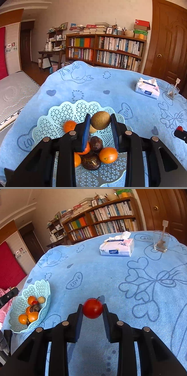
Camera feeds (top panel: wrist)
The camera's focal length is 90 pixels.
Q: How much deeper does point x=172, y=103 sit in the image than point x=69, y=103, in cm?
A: approx. 10.4cm
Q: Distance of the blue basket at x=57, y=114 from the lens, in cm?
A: approx. 21.5cm
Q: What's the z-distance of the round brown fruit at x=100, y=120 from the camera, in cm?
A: approx. 11.0cm
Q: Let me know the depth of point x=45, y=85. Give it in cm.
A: approx. 29.2cm
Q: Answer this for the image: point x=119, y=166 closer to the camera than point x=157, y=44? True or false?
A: true
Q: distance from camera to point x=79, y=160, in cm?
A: approx. 13.6cm
